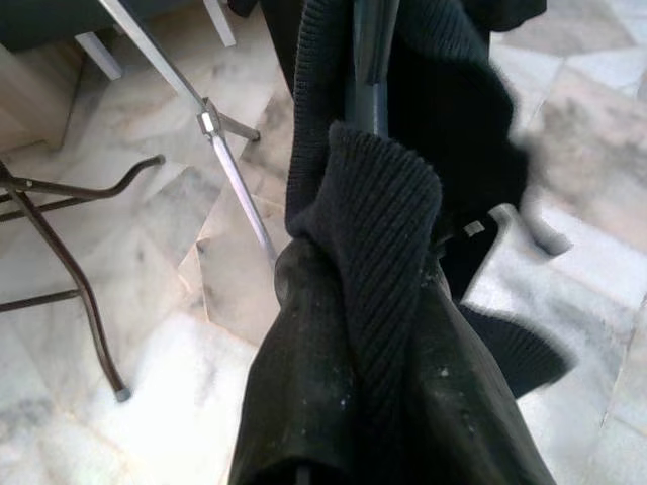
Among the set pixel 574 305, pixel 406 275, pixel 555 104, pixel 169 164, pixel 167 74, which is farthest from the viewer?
pixel 169 164

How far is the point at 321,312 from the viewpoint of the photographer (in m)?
0.061

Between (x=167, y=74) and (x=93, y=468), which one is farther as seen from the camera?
(x=93, y=468)

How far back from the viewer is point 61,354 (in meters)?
0.903

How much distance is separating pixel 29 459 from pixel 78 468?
11.6 cm

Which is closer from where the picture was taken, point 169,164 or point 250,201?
point 250,201

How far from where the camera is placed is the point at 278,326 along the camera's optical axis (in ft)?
0.209

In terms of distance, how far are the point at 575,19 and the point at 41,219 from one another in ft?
4.302

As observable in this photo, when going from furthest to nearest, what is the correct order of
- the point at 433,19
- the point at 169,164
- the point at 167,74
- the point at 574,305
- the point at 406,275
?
1. the point at 169,164
2. the point at 574,305
3. the point at 167,74
4. the point at 433,19
5. the point at 406,275

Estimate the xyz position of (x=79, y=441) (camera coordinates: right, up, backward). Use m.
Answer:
(-0.493, -0.396, -0.810)

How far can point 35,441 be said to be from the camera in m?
0.827

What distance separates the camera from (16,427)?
849mm

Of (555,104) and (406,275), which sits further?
(555,104)

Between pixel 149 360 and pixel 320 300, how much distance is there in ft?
2.980

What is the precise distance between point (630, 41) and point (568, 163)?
15.25 inches

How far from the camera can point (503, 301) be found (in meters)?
0.770

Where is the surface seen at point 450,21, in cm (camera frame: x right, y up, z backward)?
(2.7, 4.8, -8.8)

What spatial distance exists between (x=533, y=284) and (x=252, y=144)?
736 millimetres

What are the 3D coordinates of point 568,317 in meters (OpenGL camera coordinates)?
(0.436, -0.136, -0.735)

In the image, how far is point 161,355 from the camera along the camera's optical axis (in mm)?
855

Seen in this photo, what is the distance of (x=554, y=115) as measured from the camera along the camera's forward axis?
93.0 centimetres

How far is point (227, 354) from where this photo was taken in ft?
2.718

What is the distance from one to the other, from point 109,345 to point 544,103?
3.702ft
